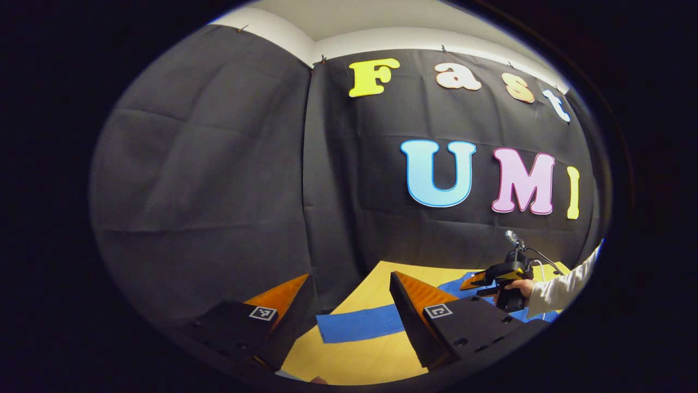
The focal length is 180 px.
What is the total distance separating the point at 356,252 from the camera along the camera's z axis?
905 mm

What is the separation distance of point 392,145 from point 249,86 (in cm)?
70.1

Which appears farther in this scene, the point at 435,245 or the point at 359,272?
the point at 359,272

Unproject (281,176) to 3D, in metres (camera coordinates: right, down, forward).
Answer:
(-0.289, -0.119, 0.705)

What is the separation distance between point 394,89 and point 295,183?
701 millimetres

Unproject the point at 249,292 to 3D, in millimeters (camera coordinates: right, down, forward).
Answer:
(-390, 411, 517)

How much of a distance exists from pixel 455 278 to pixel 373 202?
547mm

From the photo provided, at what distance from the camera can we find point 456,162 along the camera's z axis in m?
0.61

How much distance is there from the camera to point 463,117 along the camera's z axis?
0.56m

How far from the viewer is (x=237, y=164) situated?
1.699 ft

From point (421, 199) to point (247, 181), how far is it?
69.5 centimetres

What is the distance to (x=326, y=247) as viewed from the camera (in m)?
0.88

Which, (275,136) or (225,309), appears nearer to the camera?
(225,309)

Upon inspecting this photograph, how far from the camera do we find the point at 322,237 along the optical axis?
870mm

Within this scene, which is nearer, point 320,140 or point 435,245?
point 435,245

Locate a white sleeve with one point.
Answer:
(561, 289)

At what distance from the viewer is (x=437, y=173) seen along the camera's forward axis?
65.0 cm

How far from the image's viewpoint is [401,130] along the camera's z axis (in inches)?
26.76
